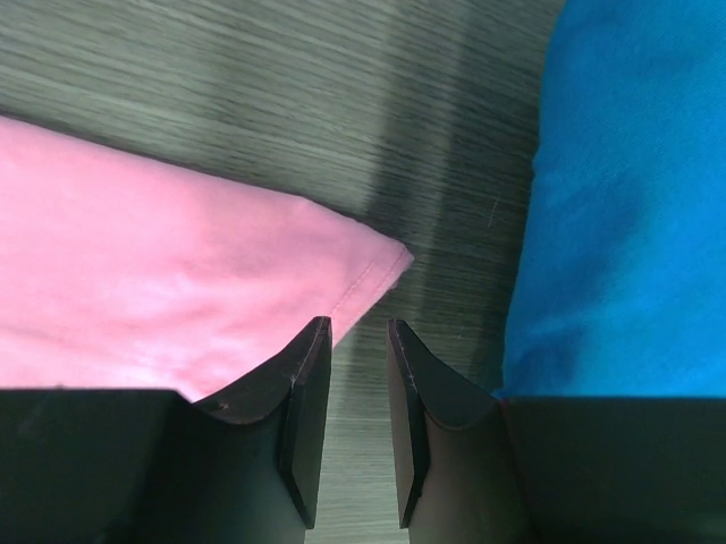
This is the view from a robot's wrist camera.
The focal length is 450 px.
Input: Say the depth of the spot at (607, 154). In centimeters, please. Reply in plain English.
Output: Seen from the camera, the spot at (607, 154) lies at a depth of 10.5cm.
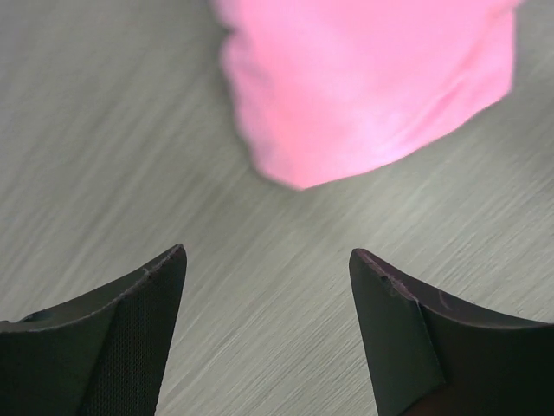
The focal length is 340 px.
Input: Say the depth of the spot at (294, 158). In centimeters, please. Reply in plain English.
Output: Seen from the camera, the spot at (294, 158) lies at a depth of 24.1cm.
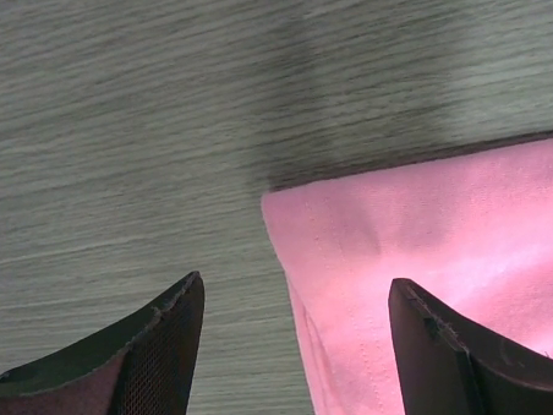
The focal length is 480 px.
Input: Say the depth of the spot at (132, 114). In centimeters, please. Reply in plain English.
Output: Seen from the camera, the spot at (132, 114) lies at a depth of 17.6cm.
